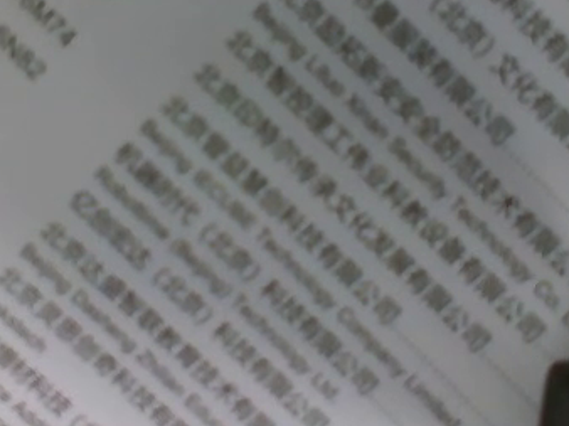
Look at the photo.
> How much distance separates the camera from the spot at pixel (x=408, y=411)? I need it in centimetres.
Around 13.9 centimetres.
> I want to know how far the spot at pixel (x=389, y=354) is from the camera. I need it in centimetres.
Around 13.8 centimetres.
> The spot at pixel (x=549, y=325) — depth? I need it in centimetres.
Around 13.5 centimetres.
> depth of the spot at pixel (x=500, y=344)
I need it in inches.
Around 5.4 inches.
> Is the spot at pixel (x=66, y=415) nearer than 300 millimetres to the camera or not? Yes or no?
Yes.
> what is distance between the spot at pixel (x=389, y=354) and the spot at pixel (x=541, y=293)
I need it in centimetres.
Around 2.1 centimetres.
